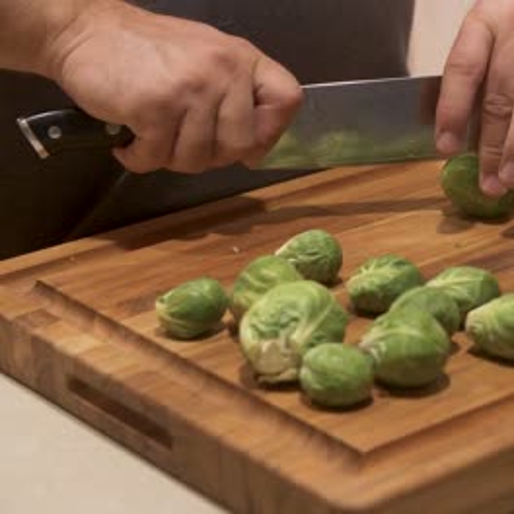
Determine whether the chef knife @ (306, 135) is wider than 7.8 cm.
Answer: no
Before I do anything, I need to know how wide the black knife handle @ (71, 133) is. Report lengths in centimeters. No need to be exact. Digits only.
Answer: 2
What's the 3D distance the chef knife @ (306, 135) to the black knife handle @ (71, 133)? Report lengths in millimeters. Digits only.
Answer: 148
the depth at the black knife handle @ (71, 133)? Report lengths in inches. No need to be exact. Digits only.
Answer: 59
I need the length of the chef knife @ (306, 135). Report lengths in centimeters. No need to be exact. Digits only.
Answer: 28
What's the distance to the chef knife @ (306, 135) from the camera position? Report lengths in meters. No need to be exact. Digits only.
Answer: 1.55
